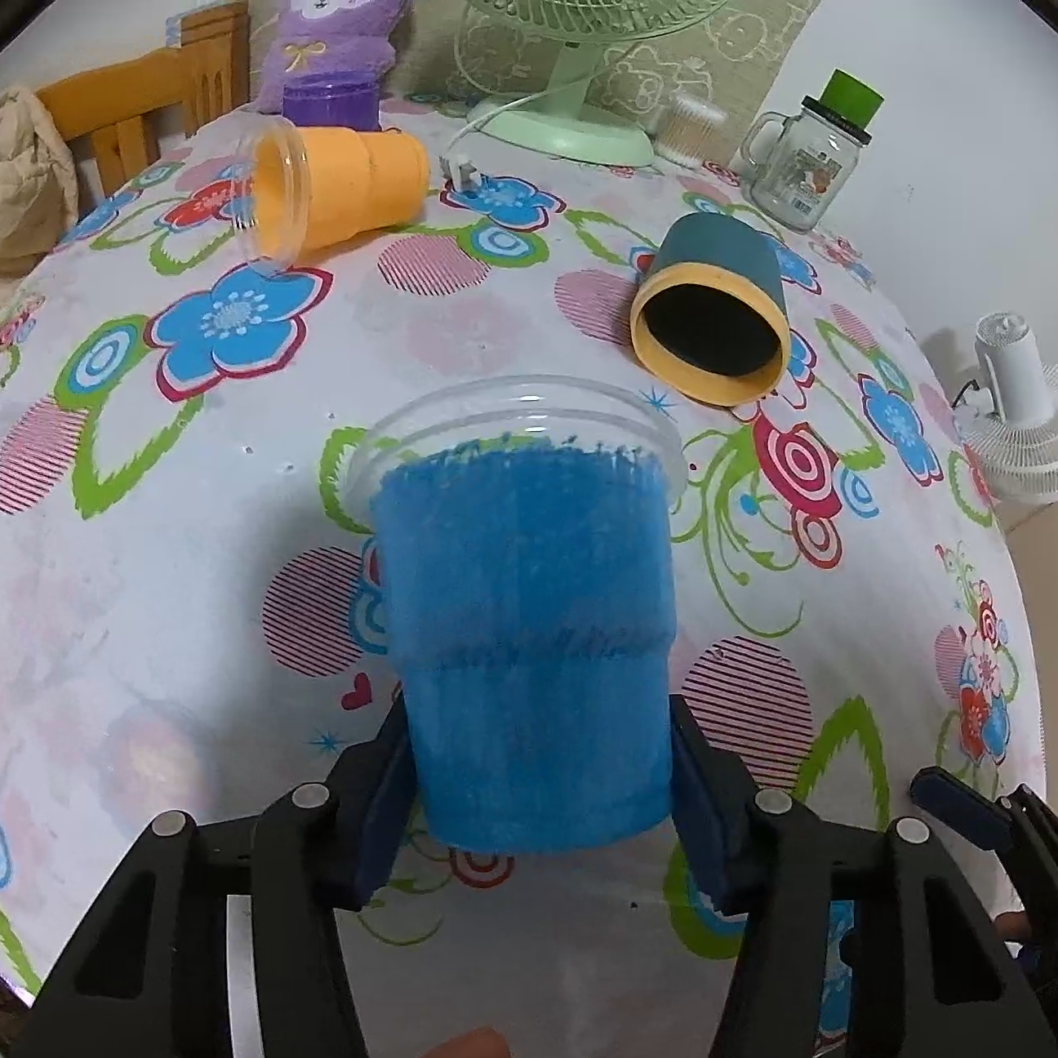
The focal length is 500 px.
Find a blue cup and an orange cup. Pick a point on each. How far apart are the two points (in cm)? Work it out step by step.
Blue cup: at (520, 499), depth ~ 8.9 cm
Orange cup: at (320, 185), depth ~ 14.4 cm
Difference in the image plane ~ 16.5 cm
Depth difference = 14.4 - 8.9 = 5.5 cm
Straight-line distance = sqrt(difference in the image plane**2 + depth difference**2) = sqrt(16.5**2 + 5.5**2) = 17.4 cm
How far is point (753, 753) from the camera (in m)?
0.144
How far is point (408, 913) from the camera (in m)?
0.105
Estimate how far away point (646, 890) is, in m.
0.120
